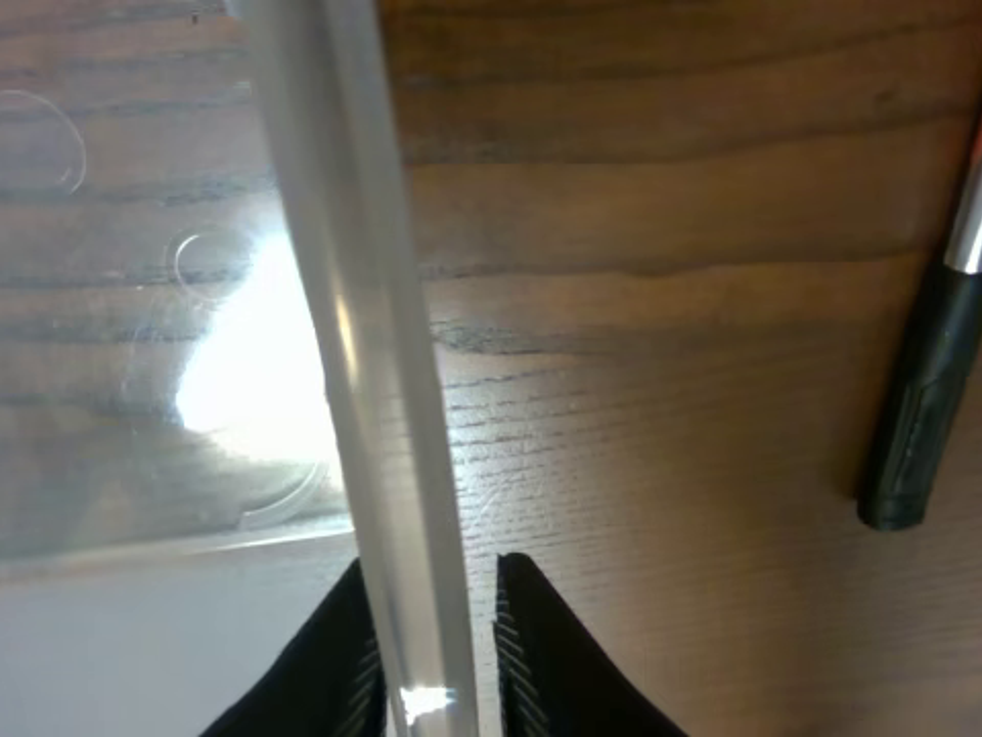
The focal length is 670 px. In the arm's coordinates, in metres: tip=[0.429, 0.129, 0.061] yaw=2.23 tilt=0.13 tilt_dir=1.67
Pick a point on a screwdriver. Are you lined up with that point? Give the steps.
Screwdriver: at (958, 289)
Spot straight below the gripper: (407, 368)
Gap right in the image ~ 0.124 m
Gap up in the image ~ 0.021 m
Image right, in the arm's axes = (cos(yaw), sin(yaw)) = (cos(2.23), sin(2.23)) = (-0.612, 0.790)
Image up, in the arm's axes = (-sin(yaw), cos(yaw)) = (-0.790, -0.612)
Move = gap right * image right + gap up * image up = 0.124 * (-0.612, 0.790) + 0.021 * (-0.790, -0.612) = (-0.092, 0.085) m
New position = tip + move = (0.429, 0.129) + (-0.092, 0.085) = (0.337, 0.214) m
Distance to move = sqrt((-0.092)**2 + 0.085**2) = 0.125 m
Lined up (within 0.02 m)? 0.125 >= 0.02, so no
